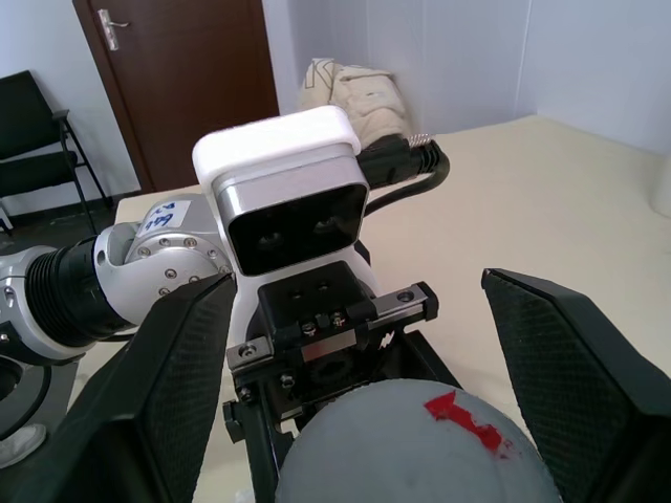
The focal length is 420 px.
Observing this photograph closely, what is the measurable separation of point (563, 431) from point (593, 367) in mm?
15

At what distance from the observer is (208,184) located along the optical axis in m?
0.12

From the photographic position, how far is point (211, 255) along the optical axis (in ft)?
0.67

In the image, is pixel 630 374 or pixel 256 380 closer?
pixel 630 374

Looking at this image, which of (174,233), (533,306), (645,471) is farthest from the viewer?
(174,233)

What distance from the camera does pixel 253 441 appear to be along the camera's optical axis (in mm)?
128

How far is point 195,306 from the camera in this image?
7.8 centimetres

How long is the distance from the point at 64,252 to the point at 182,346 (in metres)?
0.19

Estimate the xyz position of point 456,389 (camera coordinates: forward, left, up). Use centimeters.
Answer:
(7.7, -2.4, -2.6)

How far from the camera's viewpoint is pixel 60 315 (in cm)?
21.5

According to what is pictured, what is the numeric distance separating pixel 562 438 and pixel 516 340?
0.02 metres

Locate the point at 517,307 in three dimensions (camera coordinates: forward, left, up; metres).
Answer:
(0.088, -0.040, -0.013)

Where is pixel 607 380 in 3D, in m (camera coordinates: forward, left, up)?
(0.061, -0.041, -0.020)

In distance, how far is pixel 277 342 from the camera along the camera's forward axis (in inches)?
5.09

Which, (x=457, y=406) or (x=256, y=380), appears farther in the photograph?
(x=256, y=380)

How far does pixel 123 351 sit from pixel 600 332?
0.08 meters

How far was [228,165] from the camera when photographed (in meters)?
0.11

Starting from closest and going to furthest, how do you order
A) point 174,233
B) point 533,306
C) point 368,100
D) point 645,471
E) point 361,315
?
point 645,471, point 533,306, point 361,315, point 174,233, point 368,100

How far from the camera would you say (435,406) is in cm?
7.3

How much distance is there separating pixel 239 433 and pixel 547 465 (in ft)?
0.32

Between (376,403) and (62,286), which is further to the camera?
(62,286)

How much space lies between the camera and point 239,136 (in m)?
0.11

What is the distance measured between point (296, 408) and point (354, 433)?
8.5 cm
